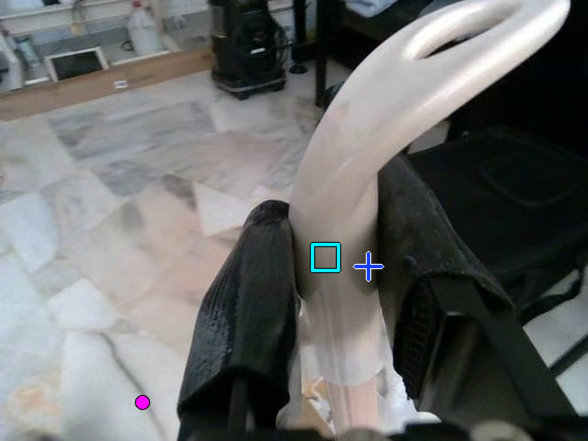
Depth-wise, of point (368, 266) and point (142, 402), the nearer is point (368, 266).
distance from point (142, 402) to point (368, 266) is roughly 874mm
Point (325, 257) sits 76mm from the camera.
